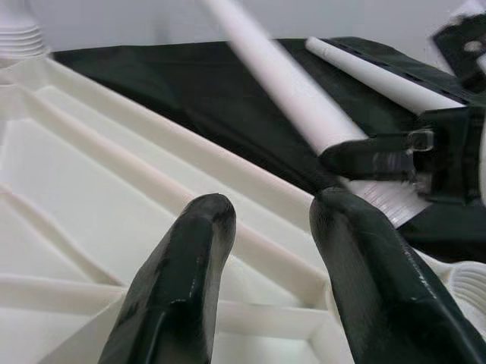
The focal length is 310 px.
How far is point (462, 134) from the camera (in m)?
0.160
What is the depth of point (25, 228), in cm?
19.5
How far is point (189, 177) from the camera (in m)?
0.237
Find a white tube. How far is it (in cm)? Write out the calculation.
Location: (415, 98)
Endpoints: (377, 91), (386, 70)
Apparent size = √((386 - 377)² + (91 - 70)²) = 23 px
Actual size ≈ 3.0 cm
Distance = focal length × actual size / apparent size = 310 × 3.0 / 23 = 40.4 cm
